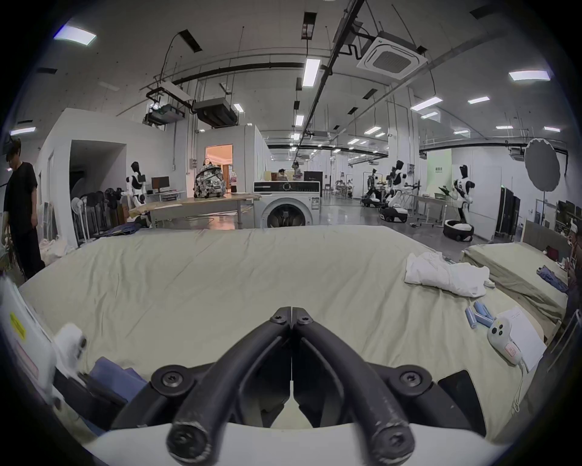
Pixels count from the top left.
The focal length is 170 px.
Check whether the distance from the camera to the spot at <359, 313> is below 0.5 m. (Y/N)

Y.

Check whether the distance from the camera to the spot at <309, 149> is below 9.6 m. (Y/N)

Y.

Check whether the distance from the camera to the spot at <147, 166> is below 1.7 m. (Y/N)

N.

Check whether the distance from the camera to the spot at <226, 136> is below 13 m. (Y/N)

Y.

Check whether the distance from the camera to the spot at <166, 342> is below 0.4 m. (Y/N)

Y.

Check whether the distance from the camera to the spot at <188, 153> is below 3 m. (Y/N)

N.

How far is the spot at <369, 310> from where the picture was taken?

About 0.33 m.

